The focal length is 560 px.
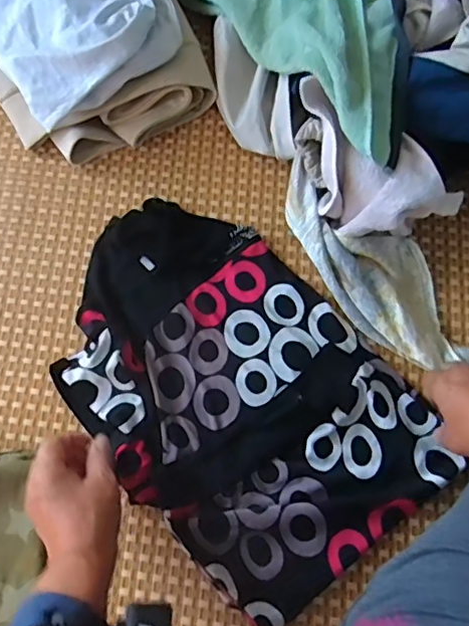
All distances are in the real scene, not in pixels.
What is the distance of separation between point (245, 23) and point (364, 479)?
0.50 m

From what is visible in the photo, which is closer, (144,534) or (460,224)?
(144,534)

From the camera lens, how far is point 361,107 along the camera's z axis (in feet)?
1.73

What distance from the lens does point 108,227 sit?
2.028 ft

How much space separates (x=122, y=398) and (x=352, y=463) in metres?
0.24

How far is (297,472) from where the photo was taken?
0.55m

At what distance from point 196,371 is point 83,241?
19.9 centimetres

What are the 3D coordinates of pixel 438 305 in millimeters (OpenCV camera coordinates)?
(223, -8, 618)

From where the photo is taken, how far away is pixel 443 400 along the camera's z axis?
499 millimetres

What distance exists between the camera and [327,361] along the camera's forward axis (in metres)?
0.58

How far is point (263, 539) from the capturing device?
1.744 feet

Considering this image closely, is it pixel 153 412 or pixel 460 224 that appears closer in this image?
pixel 153 412

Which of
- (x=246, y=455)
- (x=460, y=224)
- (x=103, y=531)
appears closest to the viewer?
(x=103, y=531)

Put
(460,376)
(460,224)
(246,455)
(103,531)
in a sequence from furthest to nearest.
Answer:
1. (460,224)
2. (246,455)
3. (460,376)
4. (103,531)

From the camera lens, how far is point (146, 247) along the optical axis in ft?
1.99

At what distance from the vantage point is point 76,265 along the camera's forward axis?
618mm

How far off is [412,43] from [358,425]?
39.0 cm

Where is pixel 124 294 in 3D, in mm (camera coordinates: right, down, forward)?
(-119, -19, 596)

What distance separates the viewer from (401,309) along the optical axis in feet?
1.93

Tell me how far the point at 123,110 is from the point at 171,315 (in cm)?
25.1

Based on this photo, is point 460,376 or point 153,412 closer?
point 460,376

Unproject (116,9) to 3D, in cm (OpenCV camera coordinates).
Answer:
(-12.6, -32.5, 58.7)

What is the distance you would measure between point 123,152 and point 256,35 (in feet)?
0.66
